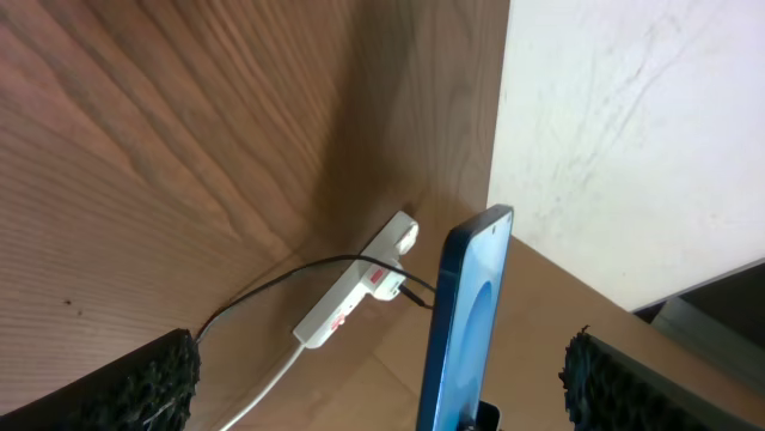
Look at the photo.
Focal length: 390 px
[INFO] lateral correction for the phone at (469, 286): Right.
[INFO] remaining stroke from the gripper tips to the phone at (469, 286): 0.041 m.
